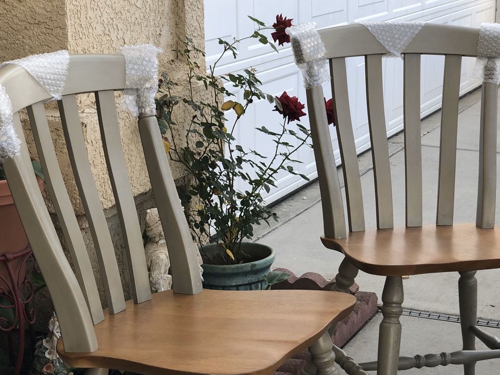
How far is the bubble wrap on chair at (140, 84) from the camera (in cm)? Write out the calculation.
Endpoints: (139, 44), (142, 114)
Actual size ≈ 14.5 cm
Size in pixels = √((142 − 139)² + (114 − 44)²) = 70 px
Focal length ≈ 870 px
Distance from the camera = focal length × actual size ÷ size in pixels = 870 × 14.5 ÷ 70 = 180.2 cm
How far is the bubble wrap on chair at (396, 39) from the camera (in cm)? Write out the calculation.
Endpoints: (362, 23), (423, 23)
Actual size ≈ 15.0 cm
Size in pixels = 423 − 362 = 61 px
Distance from the camera = focal length × actual size ÷ size in pixels = 870 × 15.0 ÷ 61 = 213.9 cm
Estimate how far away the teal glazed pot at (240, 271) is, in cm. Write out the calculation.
Endpoints: (202, 259), (274, 259)
Actual size ≈ 22.2 cm
Size in pixels = 274 − 202 = 72 px
Distance from the camera = focal length × actual size ÷ size in pixels = 870 × 22.2 ÷ 72 = 268.2 cm
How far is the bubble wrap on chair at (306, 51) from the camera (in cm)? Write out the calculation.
Endpoints: (303, 22), (317, 86)
Actual size ≈ 15.2 cm
Size in pixels = √((317 − 303)² + (86 − 22)²) = 66 px
Distance from the camera = focal length × actual size ÷ size in pixels = 870 × 15.2 ÷ 66 = 200.4 cm
